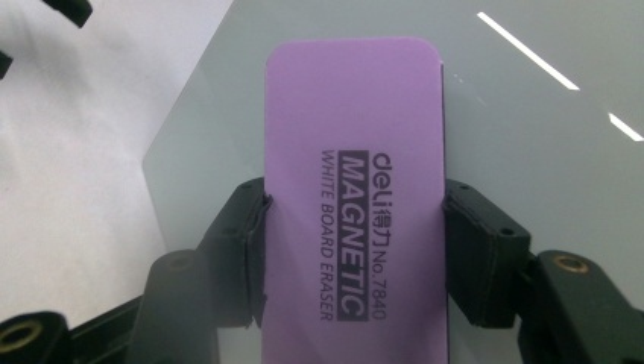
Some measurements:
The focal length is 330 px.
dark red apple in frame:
False.
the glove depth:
No glove in view.
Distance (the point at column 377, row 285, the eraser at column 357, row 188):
26mm.
